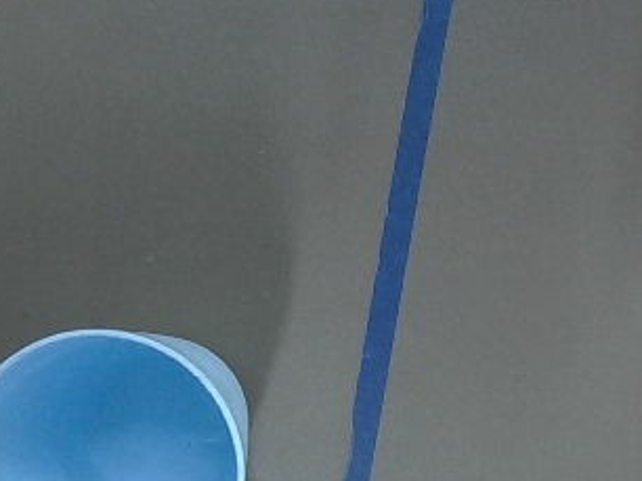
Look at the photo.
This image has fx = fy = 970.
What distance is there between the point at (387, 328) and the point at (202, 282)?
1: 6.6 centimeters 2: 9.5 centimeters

1: 6.6 centimeters

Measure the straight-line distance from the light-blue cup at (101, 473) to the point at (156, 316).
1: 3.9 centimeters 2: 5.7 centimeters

2: 5.7 centimeters

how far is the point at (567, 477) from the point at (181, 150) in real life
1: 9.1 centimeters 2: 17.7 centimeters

2: 17.7 centimeters

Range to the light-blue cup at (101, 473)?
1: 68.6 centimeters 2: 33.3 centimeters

2: 33.3 centimeters

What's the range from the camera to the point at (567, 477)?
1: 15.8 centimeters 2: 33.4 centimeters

2: 33.4 centimeters

